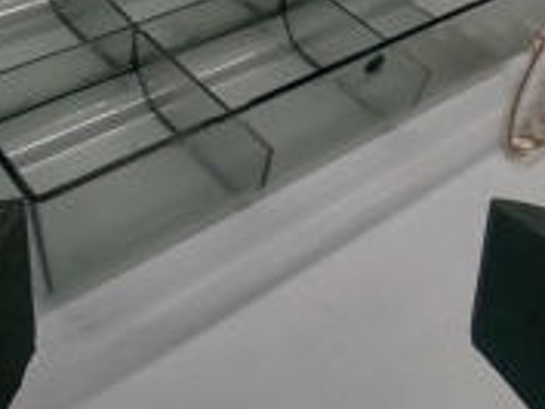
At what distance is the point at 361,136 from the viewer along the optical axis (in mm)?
199

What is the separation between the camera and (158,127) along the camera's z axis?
19.9 cm

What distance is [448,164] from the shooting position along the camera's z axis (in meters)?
0.21

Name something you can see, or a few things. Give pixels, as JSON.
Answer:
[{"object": "box", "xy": [177, 38]}]

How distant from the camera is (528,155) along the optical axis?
8.42 inches

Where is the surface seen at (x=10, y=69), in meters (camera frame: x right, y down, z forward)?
(-0.077, -0.040, 0.191)

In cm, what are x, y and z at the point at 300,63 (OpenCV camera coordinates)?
(0.9, -4.7, 22.8)

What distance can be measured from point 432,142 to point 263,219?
0.211ft

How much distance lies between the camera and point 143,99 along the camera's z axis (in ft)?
0.66

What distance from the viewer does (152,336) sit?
6.15 inches

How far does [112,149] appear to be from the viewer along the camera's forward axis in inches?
7.48

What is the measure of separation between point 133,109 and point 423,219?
90 millimetres

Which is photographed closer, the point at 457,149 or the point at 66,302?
the point at 66,302

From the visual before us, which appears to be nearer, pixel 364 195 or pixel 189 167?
pixel 189 167

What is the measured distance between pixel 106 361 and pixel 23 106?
0.08 metres

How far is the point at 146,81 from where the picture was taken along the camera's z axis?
0.654 ft

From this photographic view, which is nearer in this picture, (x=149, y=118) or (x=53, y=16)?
(x=149, y=118)

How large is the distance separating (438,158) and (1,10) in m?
0.15
